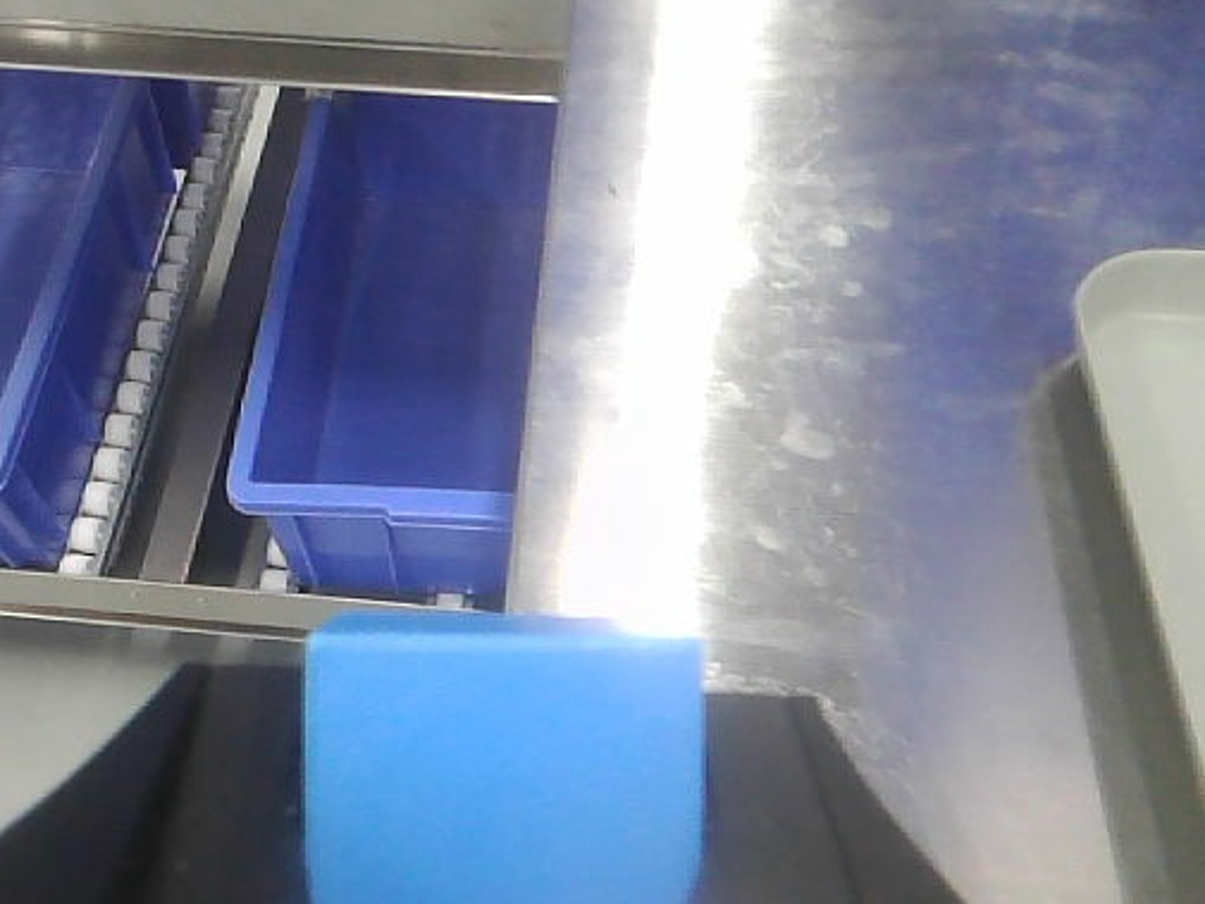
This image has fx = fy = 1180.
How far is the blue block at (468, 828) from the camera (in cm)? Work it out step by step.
Physical span ≈ 3.2 cm
Edge pixels: (304, 828), (702, 828)
Span in the image = 702 − 304 = 398 px
Distance from the camera = focal length × physical span / span in the image = 1180 × 3.2 / 398 = 9.5 cm
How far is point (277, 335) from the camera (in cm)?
82.6
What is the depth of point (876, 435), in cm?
31.2
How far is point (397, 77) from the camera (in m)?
0.575
